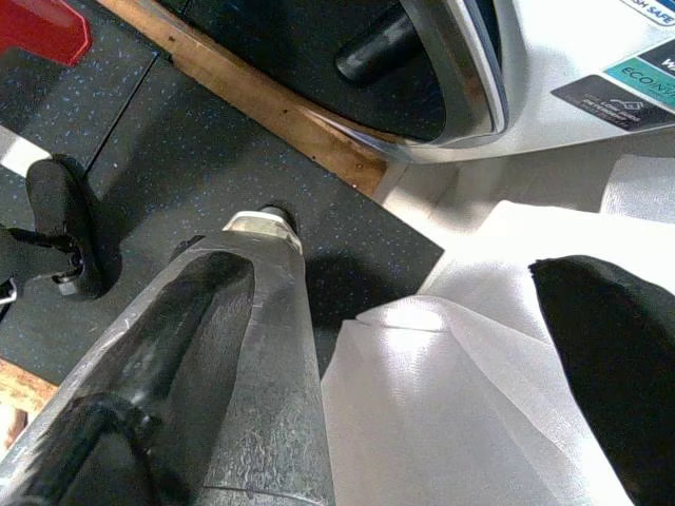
Weighing the surface at (x=165, y=25) against the surface at (x=616, y=115) for camera distance, the nearer is the surface at (x=616, y=115).
Weighing the surface at (x=157, y=49) against the surface at (x=519, y=70) for camera distance, the nearer is the surface at (x=519, y=70).
Weighing the surface at (x=143, y=178) against the surface at (x=258, y=428) for camera distance, the nearer is the surface at (x=258, y=428).
Relative to the camera, the surface at (x=24, y=86) sits at a depth of 561 mm.
